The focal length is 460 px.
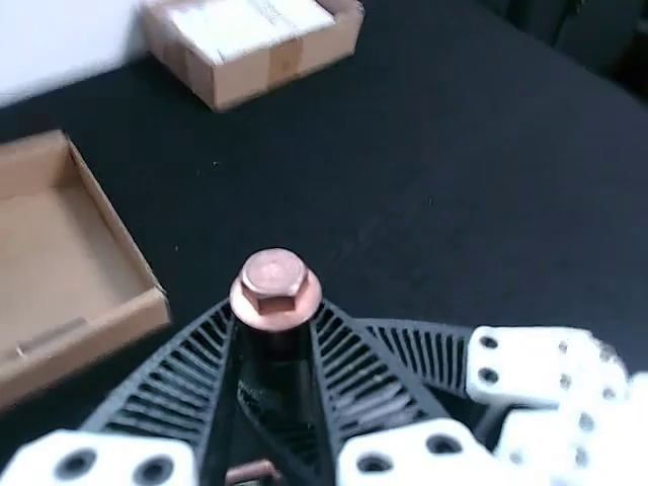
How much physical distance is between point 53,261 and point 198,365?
267 mm

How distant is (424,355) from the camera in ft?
0.440

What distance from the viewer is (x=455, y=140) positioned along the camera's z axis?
1.365ft

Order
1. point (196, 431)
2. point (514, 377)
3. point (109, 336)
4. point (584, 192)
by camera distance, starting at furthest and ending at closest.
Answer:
point (584, 192) → point (109, 336) → point (514, 377) → point (196, 431)

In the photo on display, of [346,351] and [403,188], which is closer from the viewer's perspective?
[346,351]

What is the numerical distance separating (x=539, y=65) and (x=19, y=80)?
0.504 metres

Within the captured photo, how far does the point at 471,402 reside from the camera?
0.125 metres

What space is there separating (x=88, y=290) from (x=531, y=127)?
15.77 inches

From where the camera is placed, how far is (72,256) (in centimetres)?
32.1

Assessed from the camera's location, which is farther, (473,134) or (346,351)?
(473,134)

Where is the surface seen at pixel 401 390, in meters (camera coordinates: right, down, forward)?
(0.017, 0.030, 0.090)

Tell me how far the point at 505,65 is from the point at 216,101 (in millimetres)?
297

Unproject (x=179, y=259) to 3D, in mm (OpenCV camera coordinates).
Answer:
(-95, 18, 328)

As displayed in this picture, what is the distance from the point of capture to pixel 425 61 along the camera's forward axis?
46.7cm

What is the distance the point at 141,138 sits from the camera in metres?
0.385

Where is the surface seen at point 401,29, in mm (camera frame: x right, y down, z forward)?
(92, -216, 487)

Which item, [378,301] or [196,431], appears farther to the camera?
[378,301]

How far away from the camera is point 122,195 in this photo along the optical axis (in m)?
0.351

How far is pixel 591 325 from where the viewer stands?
33.4cm

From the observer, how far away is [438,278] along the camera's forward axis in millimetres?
340

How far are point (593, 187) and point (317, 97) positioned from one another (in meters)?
0.257

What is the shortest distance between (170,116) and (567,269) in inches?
13.66

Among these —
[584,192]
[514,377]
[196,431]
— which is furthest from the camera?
[584,192]
